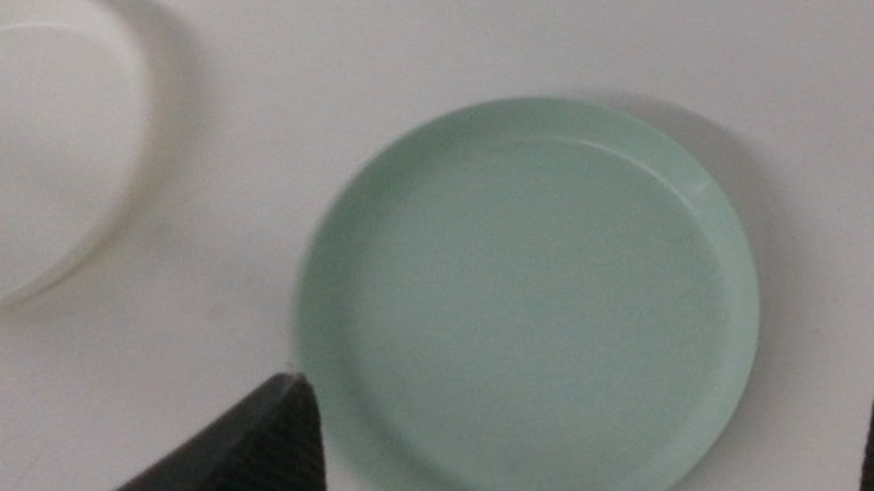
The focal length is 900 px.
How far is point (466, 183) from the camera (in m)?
0.40
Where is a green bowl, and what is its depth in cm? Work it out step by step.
Pixel: (530, 327)
Opposite edges: (296, 315), (758, 315)
Apparent span = 758 - 296 = 462 px
Physical span ≈ 18.7 cm
Depth = focal length * physical span / apparent span = 900 * 18.7 / 462 = 36.4 cm
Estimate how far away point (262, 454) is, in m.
0.10
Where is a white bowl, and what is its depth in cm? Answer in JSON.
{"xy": [10, 139], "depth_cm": 46.4}
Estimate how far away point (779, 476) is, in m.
0.34
